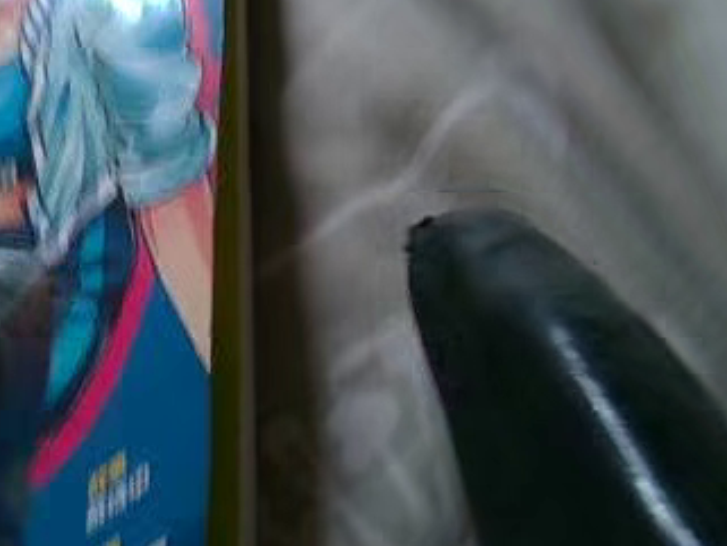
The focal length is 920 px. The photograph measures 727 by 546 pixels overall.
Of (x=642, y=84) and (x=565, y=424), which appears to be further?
(x=642, y=84)

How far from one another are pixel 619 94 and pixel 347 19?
45 millimetres

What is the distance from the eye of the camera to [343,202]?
0.438 ft

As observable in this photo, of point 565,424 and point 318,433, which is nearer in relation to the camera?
point 565,424

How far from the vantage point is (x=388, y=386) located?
0.402 feet

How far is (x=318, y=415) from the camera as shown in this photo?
12.4cm

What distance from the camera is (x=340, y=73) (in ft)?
0.470

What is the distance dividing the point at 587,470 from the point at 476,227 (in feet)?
0.142

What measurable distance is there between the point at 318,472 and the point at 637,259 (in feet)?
0.160

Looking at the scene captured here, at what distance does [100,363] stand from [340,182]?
1.72 inches

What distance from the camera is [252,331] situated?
129 mm

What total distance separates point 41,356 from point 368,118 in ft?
0.206

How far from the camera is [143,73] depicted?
14.4 centimetres

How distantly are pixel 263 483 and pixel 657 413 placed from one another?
0.069m

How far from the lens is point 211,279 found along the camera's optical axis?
12.5 cm

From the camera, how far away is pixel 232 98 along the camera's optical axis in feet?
0.465

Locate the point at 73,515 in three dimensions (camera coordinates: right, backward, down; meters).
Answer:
(-0.038, -0.116, 0.032)

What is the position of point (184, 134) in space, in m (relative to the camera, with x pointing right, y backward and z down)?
(-0.028, -0.137, -0.021)

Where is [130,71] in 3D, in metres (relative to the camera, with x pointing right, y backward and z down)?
(-0.039, -0.145, -0.033)

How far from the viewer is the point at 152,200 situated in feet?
0.438

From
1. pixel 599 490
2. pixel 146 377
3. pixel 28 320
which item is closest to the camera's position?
pixel 599 490

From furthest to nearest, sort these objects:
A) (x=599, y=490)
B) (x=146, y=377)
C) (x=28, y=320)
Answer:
(x=146, y=377), (x=28, y=320), (x=599, y=490)
